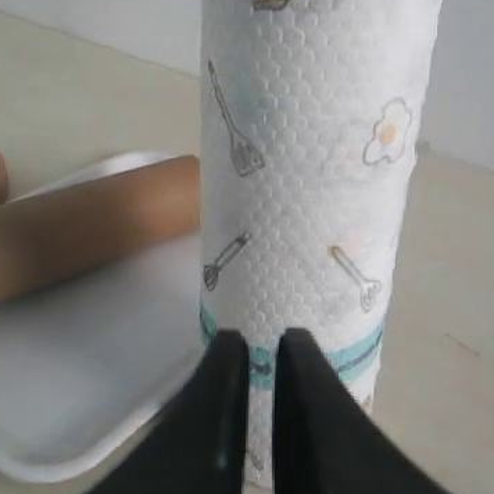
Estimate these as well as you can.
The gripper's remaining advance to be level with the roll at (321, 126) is 10.9 centimetres.
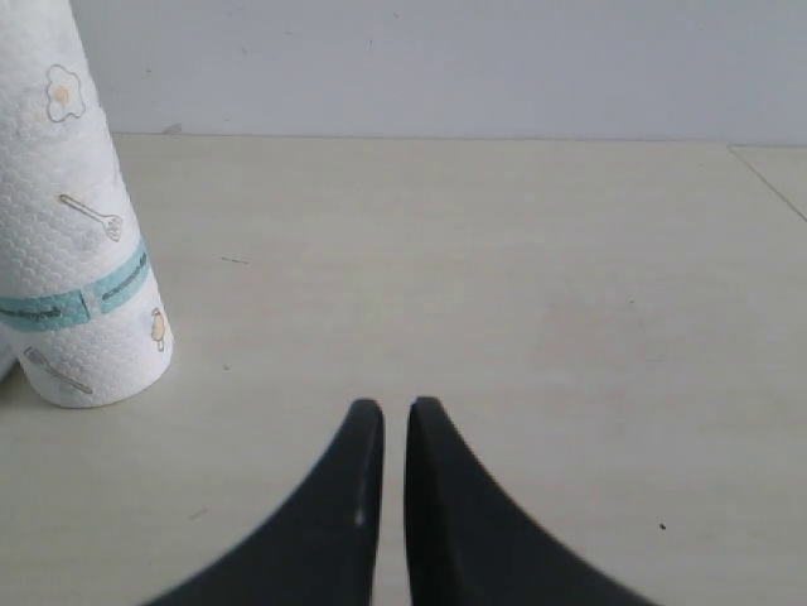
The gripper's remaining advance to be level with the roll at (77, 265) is 18.9 centimetres.
